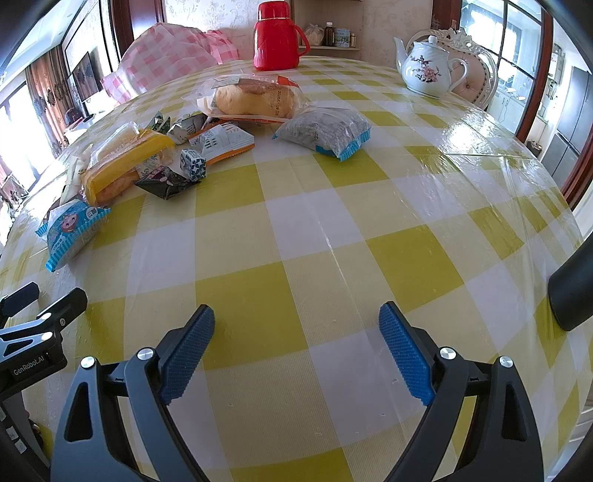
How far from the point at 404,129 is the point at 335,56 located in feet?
3.736

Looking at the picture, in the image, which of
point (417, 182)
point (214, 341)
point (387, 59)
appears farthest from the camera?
point (387, 59)

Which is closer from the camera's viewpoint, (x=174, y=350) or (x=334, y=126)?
(x=174, y=350)

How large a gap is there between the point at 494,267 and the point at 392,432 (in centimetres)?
13.8

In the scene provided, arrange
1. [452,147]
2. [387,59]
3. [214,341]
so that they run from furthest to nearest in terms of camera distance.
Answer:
[387,59]
[452,147]
[214,341]

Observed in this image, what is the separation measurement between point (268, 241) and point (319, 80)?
446mm

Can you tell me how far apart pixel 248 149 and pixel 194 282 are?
0.480ft

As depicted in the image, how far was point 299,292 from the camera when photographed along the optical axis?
0.400 ft

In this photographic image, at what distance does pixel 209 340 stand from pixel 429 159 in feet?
0.851

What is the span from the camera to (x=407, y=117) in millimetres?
282

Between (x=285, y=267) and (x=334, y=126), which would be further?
(x=334, y=126)

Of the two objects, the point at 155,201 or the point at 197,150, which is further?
the point at 197,150

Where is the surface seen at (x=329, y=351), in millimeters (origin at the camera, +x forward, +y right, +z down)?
(101, 16, 54)

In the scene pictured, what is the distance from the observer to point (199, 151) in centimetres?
19.7

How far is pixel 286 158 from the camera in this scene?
20.1 cm

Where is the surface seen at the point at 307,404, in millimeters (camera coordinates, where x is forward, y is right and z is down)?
(86, 5, 75)

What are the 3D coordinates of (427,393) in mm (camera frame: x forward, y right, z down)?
(54, 44, 50)

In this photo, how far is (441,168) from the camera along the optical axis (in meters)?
0.199

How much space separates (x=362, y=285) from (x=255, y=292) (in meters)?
0.060

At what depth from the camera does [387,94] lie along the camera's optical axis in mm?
359

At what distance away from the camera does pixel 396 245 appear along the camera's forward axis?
13.9 cm

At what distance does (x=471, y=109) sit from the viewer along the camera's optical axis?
0.401m

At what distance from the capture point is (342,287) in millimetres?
123
